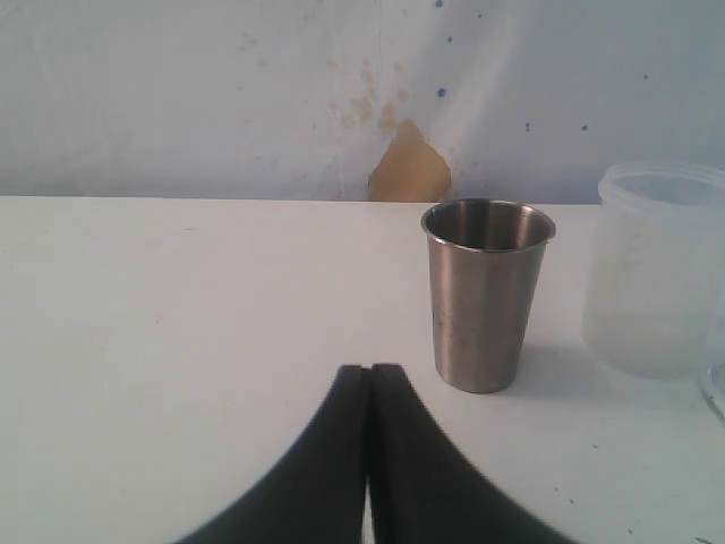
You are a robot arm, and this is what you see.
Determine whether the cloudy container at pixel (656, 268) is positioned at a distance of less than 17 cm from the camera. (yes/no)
no
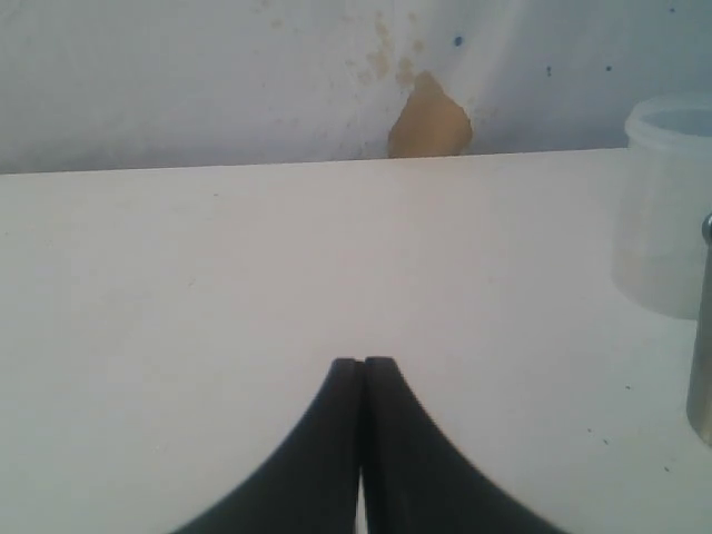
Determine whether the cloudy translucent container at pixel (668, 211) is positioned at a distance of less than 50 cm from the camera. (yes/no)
yes
